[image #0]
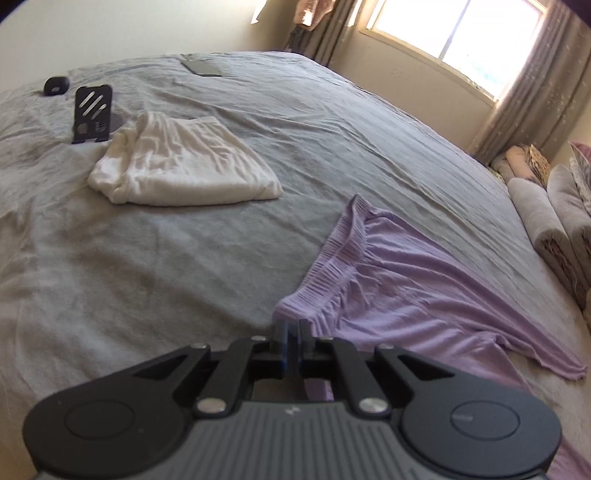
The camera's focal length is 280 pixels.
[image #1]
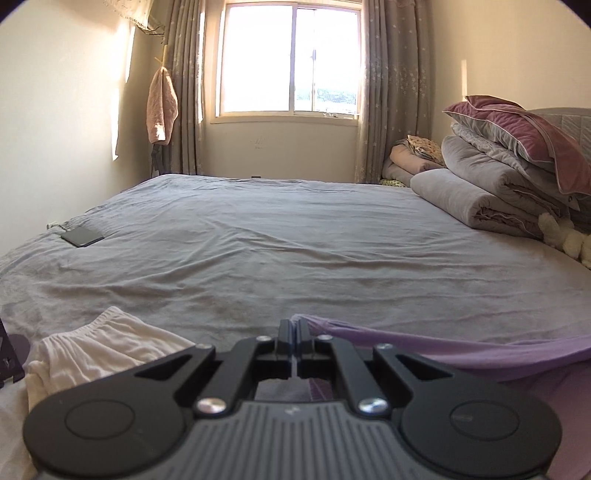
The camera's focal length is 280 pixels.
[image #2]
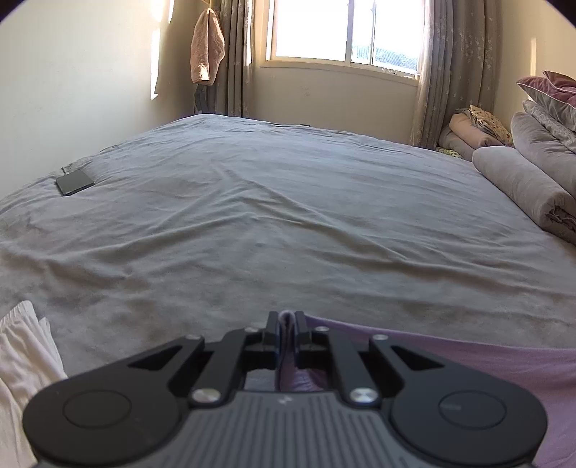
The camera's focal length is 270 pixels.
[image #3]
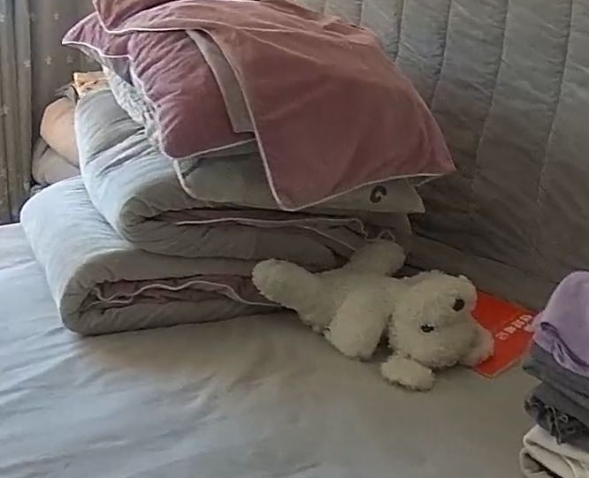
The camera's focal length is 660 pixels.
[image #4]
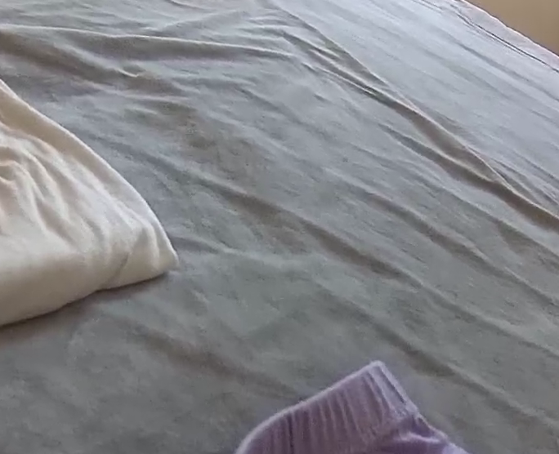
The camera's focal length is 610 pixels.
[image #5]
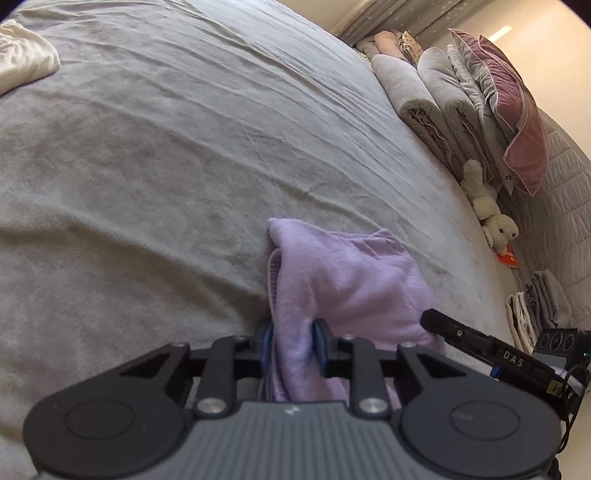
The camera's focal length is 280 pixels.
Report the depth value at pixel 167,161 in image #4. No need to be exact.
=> about 32 centimetres
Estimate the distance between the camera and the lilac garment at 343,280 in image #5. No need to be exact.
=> about 17 centimetres
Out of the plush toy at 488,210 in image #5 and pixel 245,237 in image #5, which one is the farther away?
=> the plush toy at 488,210 in image #5
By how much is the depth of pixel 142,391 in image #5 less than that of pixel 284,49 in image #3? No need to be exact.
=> 80 centimetres
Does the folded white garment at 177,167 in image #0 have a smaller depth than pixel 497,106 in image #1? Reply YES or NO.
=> YES
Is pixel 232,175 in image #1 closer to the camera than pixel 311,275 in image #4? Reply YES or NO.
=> NO
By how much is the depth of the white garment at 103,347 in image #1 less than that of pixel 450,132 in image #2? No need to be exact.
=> 145 centimetres
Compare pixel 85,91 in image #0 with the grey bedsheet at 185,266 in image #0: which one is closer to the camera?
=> the grey bedsheet at 185,266 in image #0
